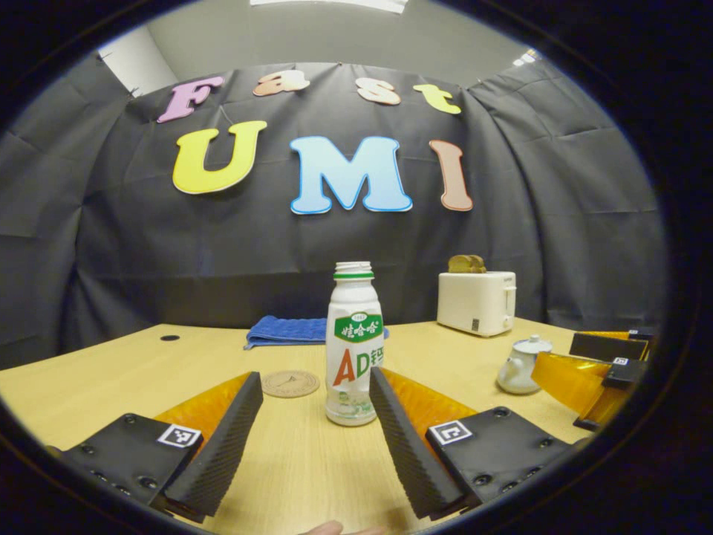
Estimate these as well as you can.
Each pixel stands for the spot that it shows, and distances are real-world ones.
point 375,134 to point 327,97 straight line:
10.6 inches
camera range to point 367,246:
27.1 inches
point 125,221 distance to camera:
19.3 inches
distance from point 288,183 to point 359,281:
21.7 inches
farther item, point 131,252 vs point 359,281:
point 131,252
